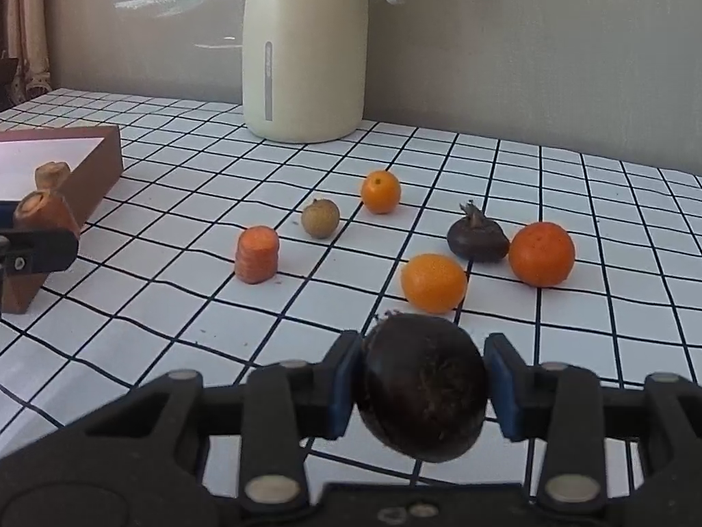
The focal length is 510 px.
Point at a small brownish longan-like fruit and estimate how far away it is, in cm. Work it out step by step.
Pixel: (319, 217)
Endpoints: (306, 204), (335, 233)
Size in the image = √((335 - 306)² + (233 - 204)²) = 41 px
Physical size ≈ 2.9 cm
Depth = focal length · physical size / size in the image = 510 · 2.9 / 41 = 36.1 cm
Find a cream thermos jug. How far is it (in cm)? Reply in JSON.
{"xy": [304, 33], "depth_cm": 45.9}
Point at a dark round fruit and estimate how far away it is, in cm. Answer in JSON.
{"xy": [424, 389], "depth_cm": 11.5}
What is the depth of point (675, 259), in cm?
37.2
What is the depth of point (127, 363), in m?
0.227
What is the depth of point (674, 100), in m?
0.539
